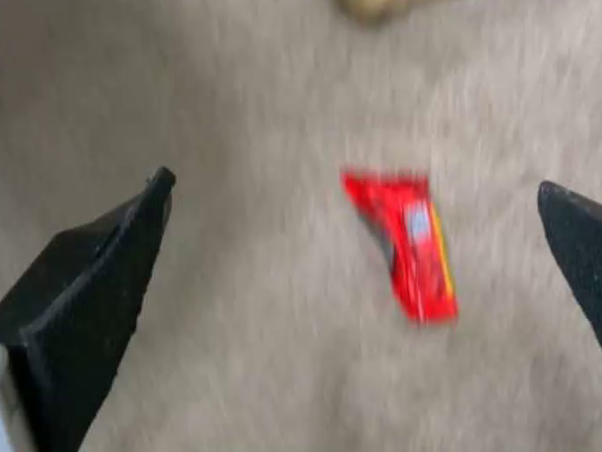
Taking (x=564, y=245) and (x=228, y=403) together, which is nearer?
(x=564, y=245)

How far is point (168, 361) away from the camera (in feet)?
0.805

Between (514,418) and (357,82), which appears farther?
(357,82)

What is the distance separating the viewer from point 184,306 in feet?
0.832

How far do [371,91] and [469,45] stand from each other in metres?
0.072

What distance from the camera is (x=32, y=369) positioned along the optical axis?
0.072 m

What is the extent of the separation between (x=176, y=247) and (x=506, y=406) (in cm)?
19.9

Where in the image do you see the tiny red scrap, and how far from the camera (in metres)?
[406, 244], 0.241 metres

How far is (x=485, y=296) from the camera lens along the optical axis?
237 mm

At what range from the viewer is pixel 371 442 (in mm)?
224

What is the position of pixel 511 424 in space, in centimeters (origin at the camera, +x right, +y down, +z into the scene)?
(10.9, 7.7, 21.6)

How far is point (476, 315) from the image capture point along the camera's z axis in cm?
23.5

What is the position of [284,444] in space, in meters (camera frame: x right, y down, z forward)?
(-0.008, 0.085, 0.226)

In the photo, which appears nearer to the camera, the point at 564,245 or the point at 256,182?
the point at 564,245

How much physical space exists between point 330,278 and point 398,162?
71 mm

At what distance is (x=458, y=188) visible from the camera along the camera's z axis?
10.07 inches

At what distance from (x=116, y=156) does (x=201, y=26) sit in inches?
3.83

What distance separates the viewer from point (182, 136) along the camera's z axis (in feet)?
0.957
